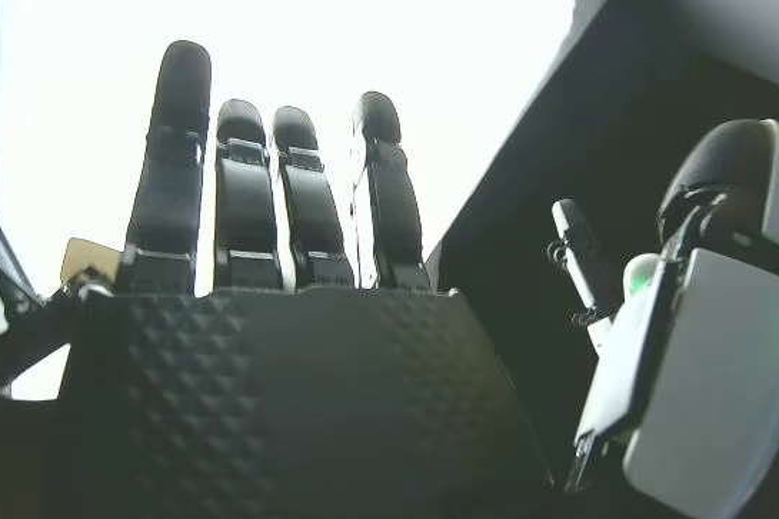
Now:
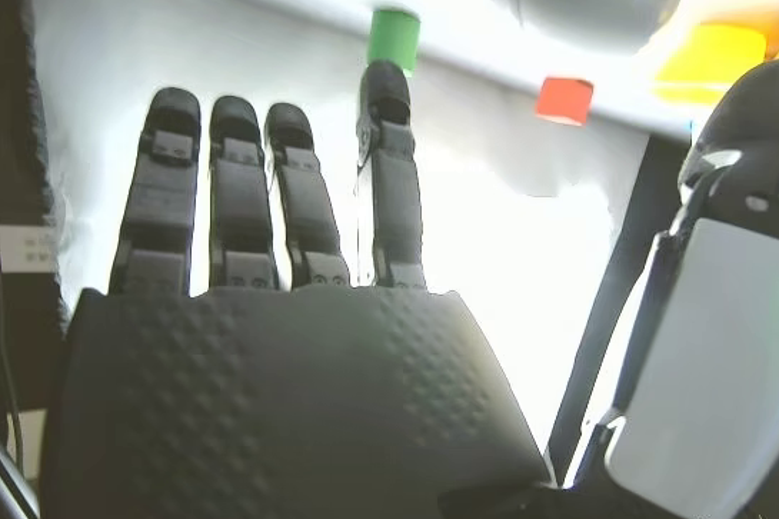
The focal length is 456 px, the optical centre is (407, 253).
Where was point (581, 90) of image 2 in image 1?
out of view
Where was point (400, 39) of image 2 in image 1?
out of view
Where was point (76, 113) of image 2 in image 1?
out of view
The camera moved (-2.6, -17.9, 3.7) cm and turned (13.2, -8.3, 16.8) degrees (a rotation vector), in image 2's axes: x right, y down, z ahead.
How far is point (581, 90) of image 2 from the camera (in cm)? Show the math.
Same point in image 1: out of view, so can't triangulate
Estimated depth: about 30.6 cm
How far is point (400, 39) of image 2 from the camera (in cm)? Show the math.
Same point in image 1: out of view, so can't triangulate
Estimated depth: about 21.8 cm
